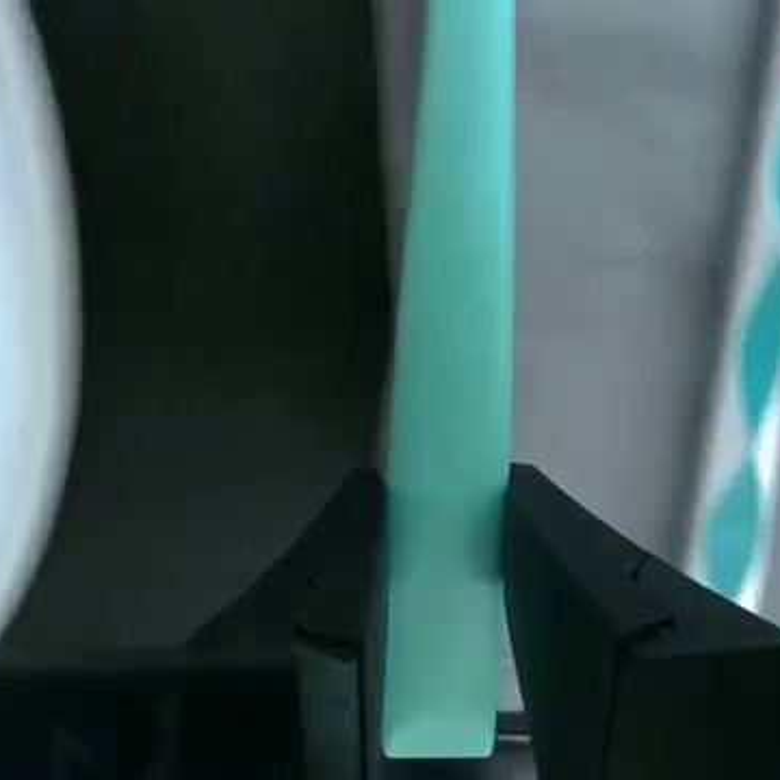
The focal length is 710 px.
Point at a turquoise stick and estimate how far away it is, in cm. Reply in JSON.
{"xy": [453, 332], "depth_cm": 9.7}
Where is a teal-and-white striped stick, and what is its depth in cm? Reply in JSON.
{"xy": [737, 475], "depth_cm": 13.7}
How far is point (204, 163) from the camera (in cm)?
13.3
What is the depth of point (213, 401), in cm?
14.8
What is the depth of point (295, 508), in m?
0.153
